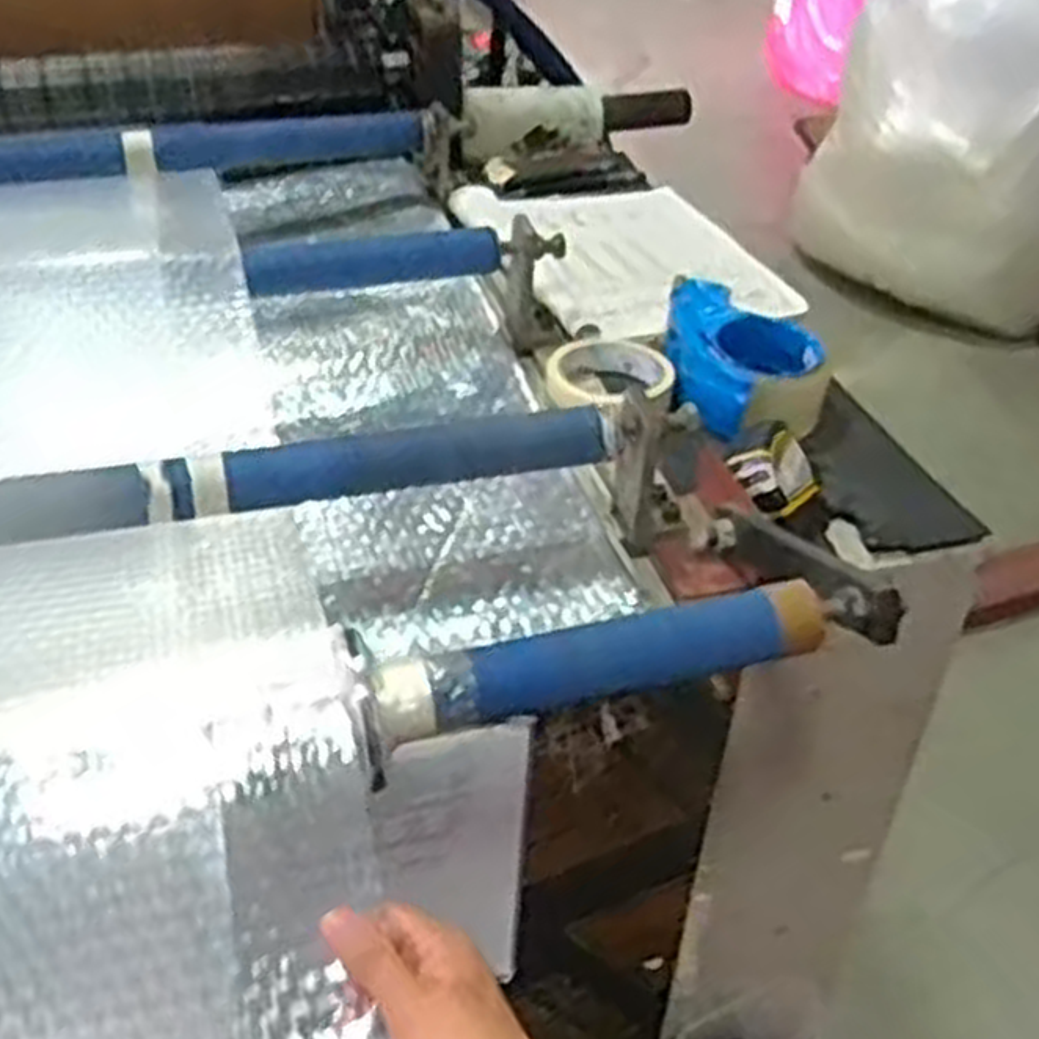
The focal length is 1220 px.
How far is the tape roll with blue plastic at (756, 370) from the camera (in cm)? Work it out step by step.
Opposite edges: (664, 352), (826, 352)
True size ≈ 12.2 cm
Apparent size = 826 - 664 = 162 px
Depth = focal length * true size / apparent size = 1220 * 12.2 / 162 = 91.9 cm
